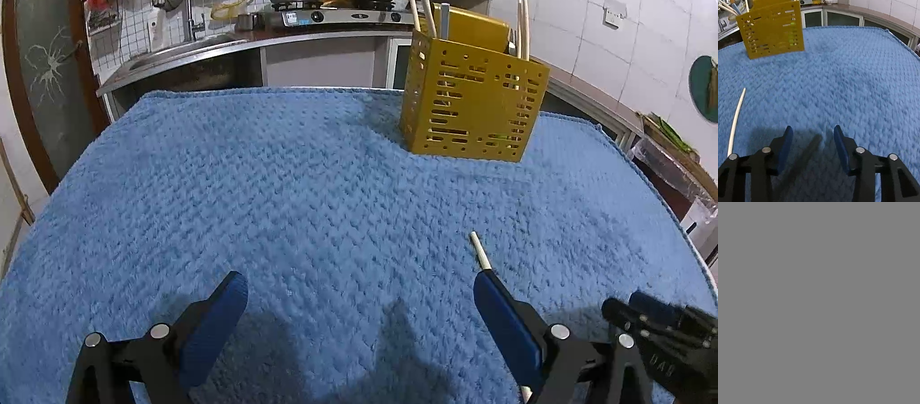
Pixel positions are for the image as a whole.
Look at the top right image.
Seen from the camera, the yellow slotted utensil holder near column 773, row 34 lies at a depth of 22.0 cm.
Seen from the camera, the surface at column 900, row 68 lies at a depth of 23.0 cm.
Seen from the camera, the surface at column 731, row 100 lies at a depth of 17.2 cm.
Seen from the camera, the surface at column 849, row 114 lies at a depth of 15.6 cm.
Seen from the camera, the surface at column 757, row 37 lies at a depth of 21.5 cm.
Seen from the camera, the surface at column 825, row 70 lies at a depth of 21.5 cm.
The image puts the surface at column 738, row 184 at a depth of 4.4 cm.
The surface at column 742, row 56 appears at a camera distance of 27.5 cm.
